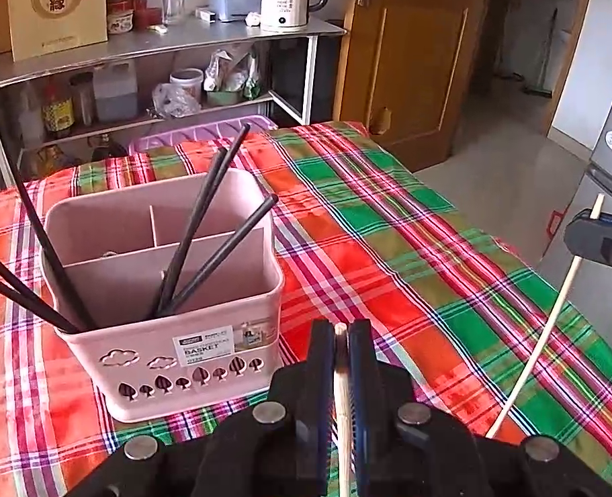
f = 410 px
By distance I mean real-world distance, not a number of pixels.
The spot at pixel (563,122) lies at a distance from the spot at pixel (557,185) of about 72.1 cm.
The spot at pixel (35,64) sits 87.9 cm from the camera.
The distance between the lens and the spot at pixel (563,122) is 239.6 cm.
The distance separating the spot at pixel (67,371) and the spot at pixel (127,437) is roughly 8.5 cm.
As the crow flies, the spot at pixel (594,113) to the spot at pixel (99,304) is 293.4 cm.
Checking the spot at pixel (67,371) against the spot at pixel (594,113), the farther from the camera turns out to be the spot at pixel (594,113).
